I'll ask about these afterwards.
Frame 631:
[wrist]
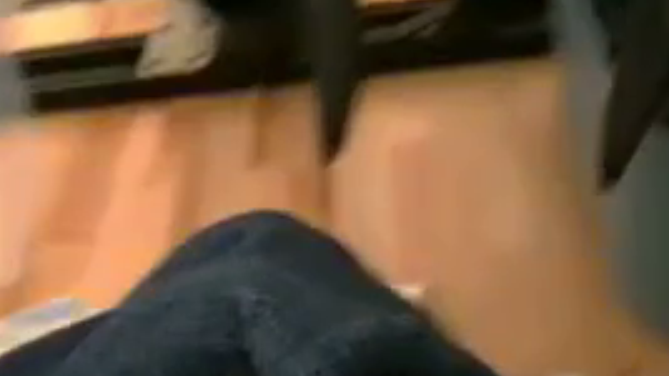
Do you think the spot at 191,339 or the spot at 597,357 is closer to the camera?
The spot at 191,339 is closer to the camera.

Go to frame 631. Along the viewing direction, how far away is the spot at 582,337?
The depth is 43.7 cm.

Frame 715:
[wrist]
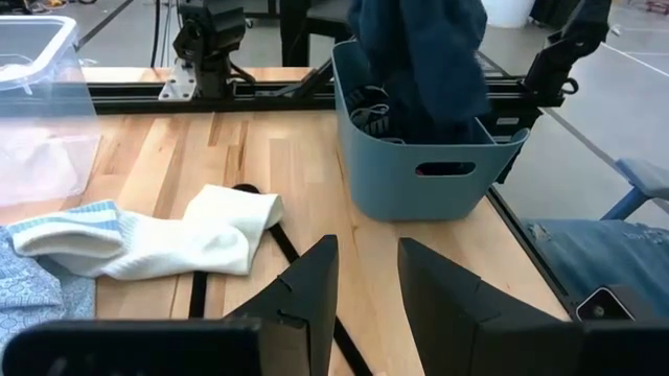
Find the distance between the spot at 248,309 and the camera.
The depth is 6.2 cm.

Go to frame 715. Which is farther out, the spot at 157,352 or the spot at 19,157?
The spot at 19,157 is farther.

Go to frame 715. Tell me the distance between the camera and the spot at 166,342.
The depth is 3.5 cm.

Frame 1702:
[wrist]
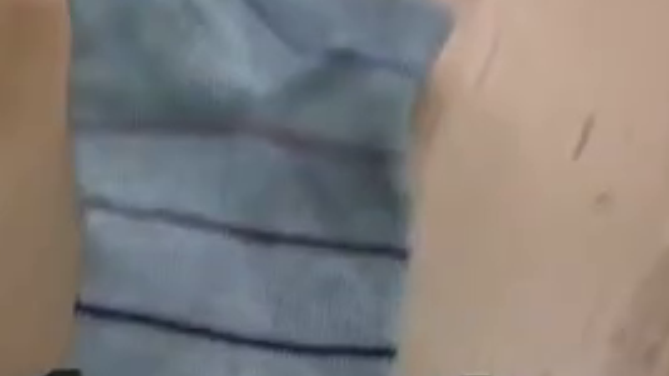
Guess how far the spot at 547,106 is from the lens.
Estimated at 24.5 cm.

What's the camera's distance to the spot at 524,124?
I'd estimate 24.3 cm.

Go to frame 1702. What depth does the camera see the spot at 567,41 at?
Approximately 25.2 cm.

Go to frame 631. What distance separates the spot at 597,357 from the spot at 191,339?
About 36.1 cm apart.

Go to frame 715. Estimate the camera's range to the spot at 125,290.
About 34.0 cm from the camera.

